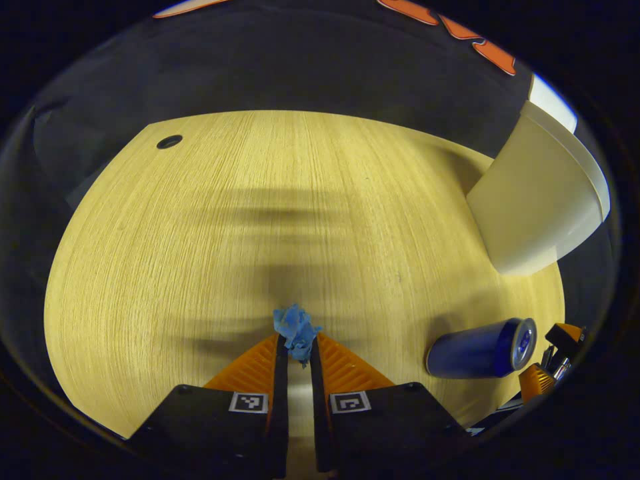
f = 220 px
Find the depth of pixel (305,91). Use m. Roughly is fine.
about 0.29 meters
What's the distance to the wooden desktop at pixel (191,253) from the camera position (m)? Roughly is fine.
about 0.20 meters
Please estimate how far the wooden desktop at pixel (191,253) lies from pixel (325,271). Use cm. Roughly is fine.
about 15 centimeters
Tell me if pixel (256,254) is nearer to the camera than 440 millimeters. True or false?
true
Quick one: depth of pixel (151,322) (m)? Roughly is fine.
about 0.15 meters
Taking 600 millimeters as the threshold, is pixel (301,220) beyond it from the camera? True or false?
false
